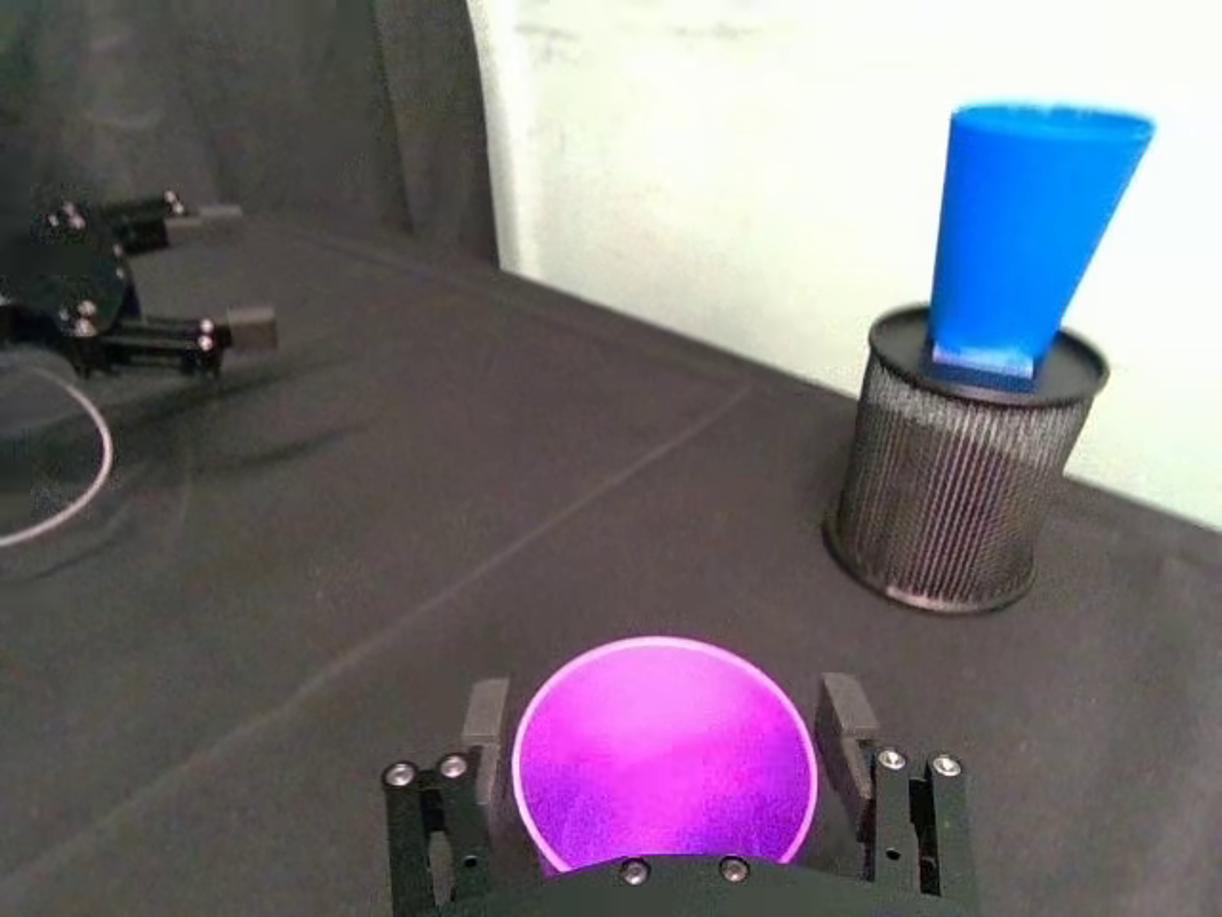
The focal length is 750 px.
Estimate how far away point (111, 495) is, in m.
0.37
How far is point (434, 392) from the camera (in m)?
0.46
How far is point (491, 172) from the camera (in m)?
1.01
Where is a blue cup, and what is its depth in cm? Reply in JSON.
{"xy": [1037, 172], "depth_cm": 23.4}
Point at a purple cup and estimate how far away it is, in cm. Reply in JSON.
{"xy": [659, 746], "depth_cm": 17.1}
